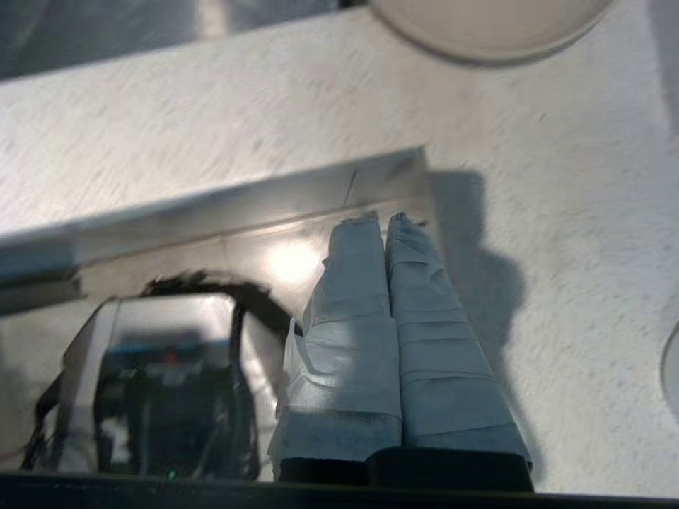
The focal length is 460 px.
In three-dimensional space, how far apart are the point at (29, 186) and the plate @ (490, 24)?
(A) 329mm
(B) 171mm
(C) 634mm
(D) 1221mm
(A) 329mm
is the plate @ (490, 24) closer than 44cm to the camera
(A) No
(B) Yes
(B) Yes
